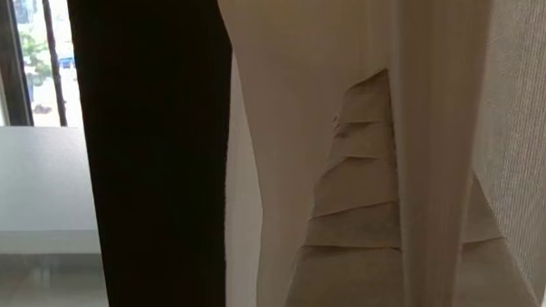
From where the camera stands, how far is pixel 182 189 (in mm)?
303

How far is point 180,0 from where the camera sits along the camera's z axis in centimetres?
26.8

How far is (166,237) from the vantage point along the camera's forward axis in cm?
32.0

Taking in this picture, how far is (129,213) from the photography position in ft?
1.035
